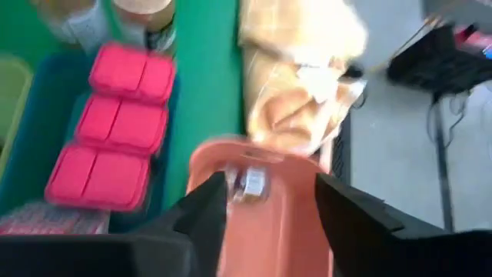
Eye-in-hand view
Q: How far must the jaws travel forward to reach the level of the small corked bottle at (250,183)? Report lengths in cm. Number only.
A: 13.2
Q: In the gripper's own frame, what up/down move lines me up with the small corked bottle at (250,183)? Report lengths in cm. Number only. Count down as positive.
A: 7.8
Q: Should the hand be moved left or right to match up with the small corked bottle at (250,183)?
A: left
